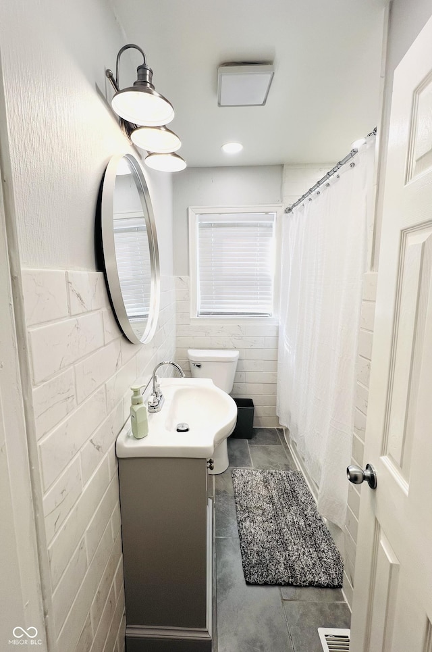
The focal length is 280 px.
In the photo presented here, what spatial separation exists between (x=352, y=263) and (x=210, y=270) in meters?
1.50

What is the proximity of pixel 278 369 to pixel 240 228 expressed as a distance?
1.36 m

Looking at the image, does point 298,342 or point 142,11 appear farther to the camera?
point 298,342

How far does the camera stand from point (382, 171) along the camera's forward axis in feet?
3.57

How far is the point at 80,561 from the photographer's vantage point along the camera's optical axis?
0.70 m

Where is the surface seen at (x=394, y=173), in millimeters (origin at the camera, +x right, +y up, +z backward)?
(438, 373, -677)

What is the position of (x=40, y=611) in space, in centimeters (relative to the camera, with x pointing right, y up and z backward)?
(-34, -56, -54)

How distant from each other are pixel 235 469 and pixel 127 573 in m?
1.22

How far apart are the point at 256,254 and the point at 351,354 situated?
1.52 metres

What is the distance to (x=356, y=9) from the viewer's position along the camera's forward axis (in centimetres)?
102

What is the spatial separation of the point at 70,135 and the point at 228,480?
7.10 ft

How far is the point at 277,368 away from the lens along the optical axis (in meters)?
2.62

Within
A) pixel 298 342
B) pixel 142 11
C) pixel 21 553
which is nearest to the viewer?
pixel 21 553

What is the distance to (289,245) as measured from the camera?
2361 mm

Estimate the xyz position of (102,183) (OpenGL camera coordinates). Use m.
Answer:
(-0.36, 0.45, -0.87)

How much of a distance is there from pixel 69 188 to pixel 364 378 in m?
1.24

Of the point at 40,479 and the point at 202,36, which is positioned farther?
the point at 202,36

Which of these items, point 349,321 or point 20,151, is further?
point 349,321

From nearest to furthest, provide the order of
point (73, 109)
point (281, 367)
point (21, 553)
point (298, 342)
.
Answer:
point (21, 553), point (73, 109), point (298, 342), point (281, 367)

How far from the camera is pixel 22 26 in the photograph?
20.0 inches

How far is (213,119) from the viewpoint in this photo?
5.49 feet

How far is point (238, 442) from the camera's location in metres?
2.53

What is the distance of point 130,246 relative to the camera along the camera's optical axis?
113 cm
